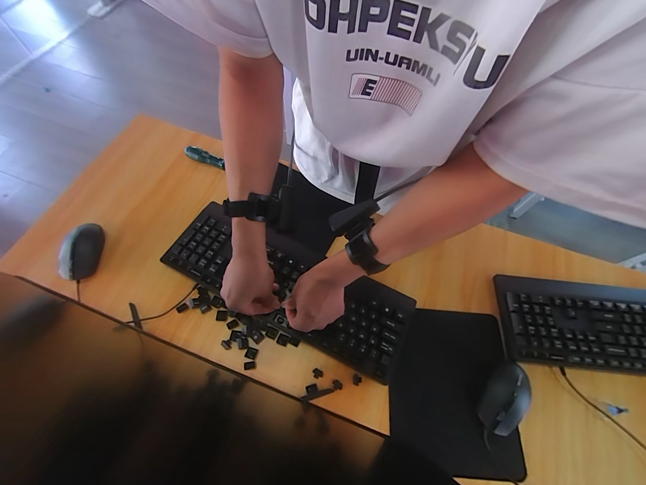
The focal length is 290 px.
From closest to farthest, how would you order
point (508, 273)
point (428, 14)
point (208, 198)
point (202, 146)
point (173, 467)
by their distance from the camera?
1. point (428, 14)
2. point (173, 467)
3. point (508, 273)
4. point (208, 198)
5. point (202, 146)

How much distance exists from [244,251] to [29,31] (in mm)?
2428

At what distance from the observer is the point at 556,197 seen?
0.771ft

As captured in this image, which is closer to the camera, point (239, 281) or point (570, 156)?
point (570, 156)

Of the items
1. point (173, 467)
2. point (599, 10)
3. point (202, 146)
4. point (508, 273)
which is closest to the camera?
point (599, 10)

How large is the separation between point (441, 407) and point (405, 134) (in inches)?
17.61

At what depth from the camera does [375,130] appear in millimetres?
317

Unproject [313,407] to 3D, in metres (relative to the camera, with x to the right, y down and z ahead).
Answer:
(-0.015, 0.252, 0.439)

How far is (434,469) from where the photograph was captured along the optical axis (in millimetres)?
438

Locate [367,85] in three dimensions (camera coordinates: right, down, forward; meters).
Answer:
(0.042, -0.148, 0.271)

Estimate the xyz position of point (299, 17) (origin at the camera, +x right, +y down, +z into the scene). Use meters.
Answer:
(-0.021, -0.202, 0.259)

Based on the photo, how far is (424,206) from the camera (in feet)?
1.019

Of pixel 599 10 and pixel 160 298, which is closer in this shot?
pixel 599 10

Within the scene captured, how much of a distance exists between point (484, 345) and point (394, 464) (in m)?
0.245

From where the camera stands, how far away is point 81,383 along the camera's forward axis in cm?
42.7

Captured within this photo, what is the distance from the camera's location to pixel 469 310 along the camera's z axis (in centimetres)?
51.7

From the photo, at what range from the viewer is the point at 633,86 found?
17.3 centimetres

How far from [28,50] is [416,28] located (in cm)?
243.6

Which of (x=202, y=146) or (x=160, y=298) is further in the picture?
(x=202, y=146)

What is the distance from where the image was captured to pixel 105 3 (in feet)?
6.153

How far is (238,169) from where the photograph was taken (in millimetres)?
368

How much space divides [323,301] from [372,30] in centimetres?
30.5

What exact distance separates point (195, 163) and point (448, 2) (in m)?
0.577
